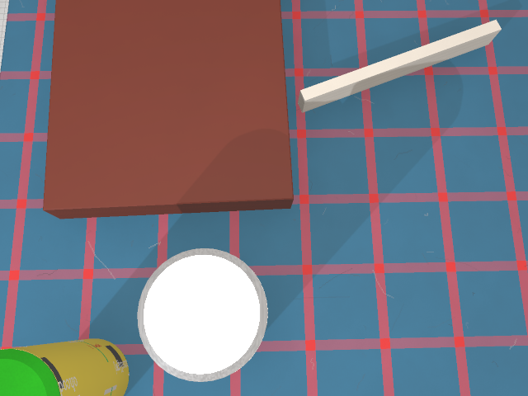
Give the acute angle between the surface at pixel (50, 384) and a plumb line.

45°.

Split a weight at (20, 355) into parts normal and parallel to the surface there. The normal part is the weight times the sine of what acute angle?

45°.

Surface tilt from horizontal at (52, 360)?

90°.

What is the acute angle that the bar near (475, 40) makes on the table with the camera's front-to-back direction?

64°.

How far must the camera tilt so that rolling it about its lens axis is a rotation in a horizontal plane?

14°.

